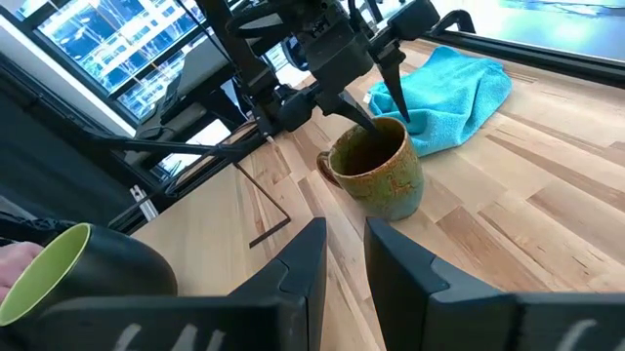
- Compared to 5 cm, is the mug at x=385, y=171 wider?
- Yes
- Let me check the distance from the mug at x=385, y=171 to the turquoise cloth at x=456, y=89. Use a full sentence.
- The distance separating the mug at x=385, y=171 and the turquoise cloth at x=456, y=89 is roughly 24.4 cm.
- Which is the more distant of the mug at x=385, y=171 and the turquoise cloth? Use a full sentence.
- Between the mug at x=385, y=171 and the turquoise cloth, the object deeper in the scene is the turquoise cloth.
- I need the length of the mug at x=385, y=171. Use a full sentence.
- The span of the mug at x=385, y=171 along its longest direction is 13.2 cm.
